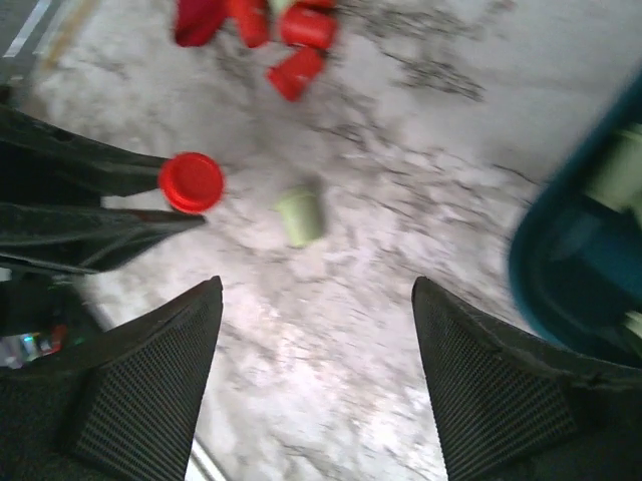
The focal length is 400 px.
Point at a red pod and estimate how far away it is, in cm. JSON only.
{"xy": [308, 27], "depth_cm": 31.9}
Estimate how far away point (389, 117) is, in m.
0.311
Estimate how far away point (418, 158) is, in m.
0.299
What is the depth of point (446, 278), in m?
0.285
